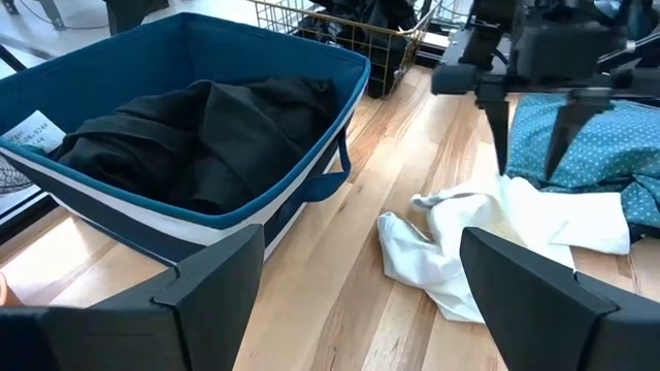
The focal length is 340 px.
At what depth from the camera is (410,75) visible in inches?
25.97

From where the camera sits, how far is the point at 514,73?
11.57 inches

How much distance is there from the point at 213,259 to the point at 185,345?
0.022 meters

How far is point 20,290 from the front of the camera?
0.304 meters

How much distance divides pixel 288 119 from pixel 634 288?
1.351 feet

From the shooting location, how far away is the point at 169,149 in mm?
327

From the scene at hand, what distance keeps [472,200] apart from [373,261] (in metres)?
0.130

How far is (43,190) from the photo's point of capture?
330 millimetres

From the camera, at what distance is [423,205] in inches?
15.34

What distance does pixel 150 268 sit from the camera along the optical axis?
0.326 meters

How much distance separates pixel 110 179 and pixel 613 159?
54.3 cm

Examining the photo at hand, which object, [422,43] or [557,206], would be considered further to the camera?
[422,43]

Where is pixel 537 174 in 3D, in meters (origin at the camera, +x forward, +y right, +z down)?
(0.434, 0.269, -0.018)

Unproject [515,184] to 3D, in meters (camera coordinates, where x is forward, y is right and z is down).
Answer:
(0.416, 0.229, -0.004)

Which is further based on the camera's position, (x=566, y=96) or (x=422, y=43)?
(x=422, y=43)

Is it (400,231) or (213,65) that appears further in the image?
(213,65)

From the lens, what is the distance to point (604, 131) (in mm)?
441

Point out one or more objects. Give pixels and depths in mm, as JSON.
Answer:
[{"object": "large teal-green cloth", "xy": [588, 144], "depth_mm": 435}]
